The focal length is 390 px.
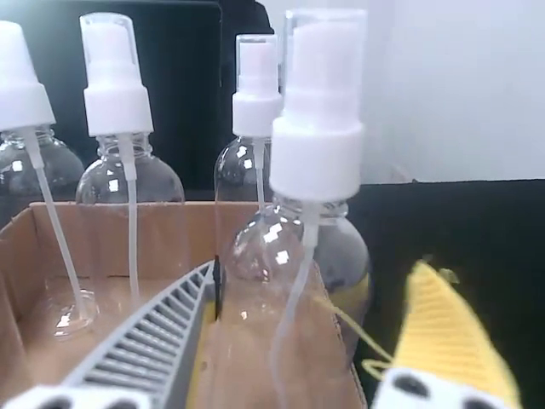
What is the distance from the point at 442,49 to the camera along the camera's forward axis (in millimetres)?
1111

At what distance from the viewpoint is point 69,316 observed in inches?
8.28

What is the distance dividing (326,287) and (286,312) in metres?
0.013

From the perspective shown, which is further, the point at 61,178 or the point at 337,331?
the point at 61,178

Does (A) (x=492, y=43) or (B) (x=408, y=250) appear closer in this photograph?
(B) (x=408, y=250)

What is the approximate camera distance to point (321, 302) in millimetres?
104

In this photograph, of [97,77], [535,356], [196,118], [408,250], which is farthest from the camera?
[196,118]

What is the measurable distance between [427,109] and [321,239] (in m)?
1.233

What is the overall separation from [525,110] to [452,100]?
9.98 inches

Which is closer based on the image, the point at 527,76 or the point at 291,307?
the point at 291,307

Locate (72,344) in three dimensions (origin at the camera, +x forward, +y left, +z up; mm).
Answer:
(195, 95, -73)

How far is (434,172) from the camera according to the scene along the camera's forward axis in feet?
3.875

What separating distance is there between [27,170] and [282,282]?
0.136 m

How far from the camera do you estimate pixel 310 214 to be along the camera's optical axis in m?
0.101

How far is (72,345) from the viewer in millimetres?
194

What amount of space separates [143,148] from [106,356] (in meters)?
0.095

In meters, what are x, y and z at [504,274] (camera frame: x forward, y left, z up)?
(0.282, -0.176, -0.055)

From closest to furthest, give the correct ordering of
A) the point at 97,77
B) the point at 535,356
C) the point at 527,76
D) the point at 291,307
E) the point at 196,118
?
the point at 291,307 < the point at 97,77 < the point at 535,356 < the point at 196,118 < the point at 527,76

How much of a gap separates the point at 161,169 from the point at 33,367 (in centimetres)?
11.4

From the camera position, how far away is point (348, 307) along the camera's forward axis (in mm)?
106

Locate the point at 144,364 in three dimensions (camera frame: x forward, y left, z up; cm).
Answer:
(8.3, 2.5, -3.5)

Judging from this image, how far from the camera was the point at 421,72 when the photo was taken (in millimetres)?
1211

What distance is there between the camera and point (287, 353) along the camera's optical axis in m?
0.109
